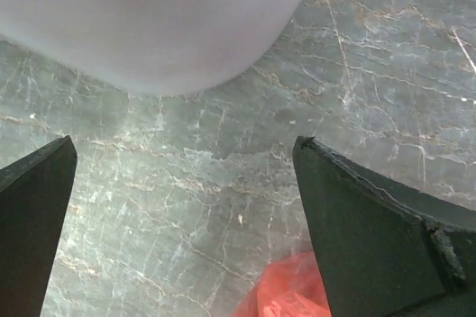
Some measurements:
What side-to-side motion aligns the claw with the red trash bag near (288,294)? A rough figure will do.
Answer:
63 millimeters right
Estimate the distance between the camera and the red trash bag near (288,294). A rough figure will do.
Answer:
235 millimeters
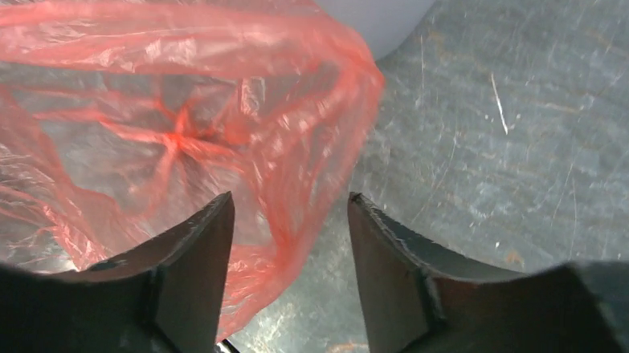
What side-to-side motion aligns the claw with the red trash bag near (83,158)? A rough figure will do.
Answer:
155 millimeters left
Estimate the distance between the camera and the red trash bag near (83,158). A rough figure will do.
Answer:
258 millimeters
